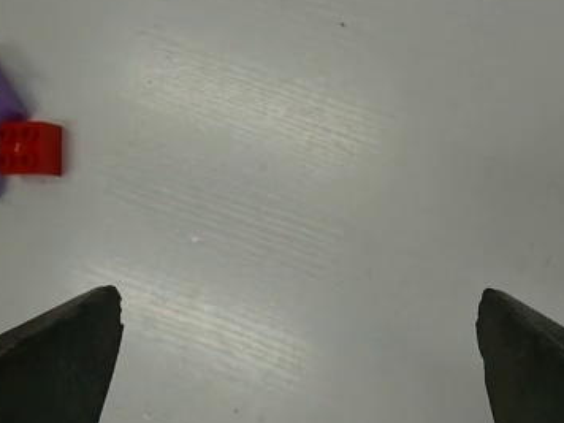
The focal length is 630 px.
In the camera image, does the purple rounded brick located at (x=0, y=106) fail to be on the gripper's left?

no

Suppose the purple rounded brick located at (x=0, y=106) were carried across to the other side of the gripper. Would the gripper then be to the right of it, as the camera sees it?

no

